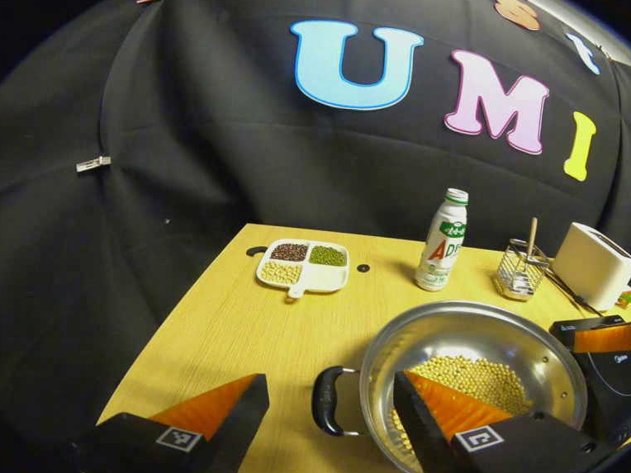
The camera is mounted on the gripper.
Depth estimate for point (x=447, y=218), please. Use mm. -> 388 millimeters
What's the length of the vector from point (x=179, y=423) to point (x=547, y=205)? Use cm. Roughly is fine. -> 104 centimeters
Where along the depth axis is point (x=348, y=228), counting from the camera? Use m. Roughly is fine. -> 0.70 meters
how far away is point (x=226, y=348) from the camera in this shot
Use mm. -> 296 millimeters
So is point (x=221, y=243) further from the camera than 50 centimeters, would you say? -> yes
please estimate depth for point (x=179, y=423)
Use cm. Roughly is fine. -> 8 centimeters
